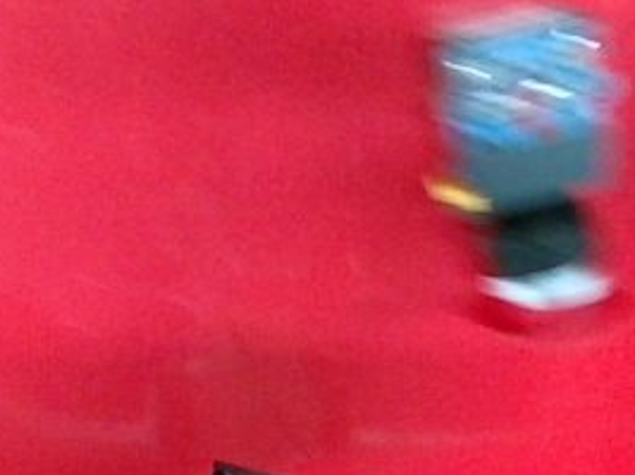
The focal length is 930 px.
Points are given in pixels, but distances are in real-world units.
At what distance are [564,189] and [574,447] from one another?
0.315 feet

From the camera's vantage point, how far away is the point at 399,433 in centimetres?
28.0

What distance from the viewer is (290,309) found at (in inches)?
10.43

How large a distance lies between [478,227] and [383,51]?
51mm

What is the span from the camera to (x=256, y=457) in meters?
0.282

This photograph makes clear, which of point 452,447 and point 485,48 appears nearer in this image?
point 485,48

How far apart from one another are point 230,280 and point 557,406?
0.352 ft

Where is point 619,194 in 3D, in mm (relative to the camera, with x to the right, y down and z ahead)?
(83, -11, 258)

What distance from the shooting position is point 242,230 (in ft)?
0.841

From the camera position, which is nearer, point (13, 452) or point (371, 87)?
point (371, 87)

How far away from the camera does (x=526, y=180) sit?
228 millimetres

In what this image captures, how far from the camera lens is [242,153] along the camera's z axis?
0.818 feet

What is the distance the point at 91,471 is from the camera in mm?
281

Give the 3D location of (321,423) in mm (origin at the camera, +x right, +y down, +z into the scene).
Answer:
(1, 57, 278)

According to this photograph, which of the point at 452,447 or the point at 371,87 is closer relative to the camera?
the point at 371,87

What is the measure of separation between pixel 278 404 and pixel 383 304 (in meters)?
0.045

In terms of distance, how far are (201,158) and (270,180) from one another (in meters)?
0.019

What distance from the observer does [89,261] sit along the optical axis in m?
0.258

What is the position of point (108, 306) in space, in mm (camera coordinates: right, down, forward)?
(-59, 20, 263)

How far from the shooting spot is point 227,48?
240 mm

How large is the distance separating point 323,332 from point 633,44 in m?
0.113
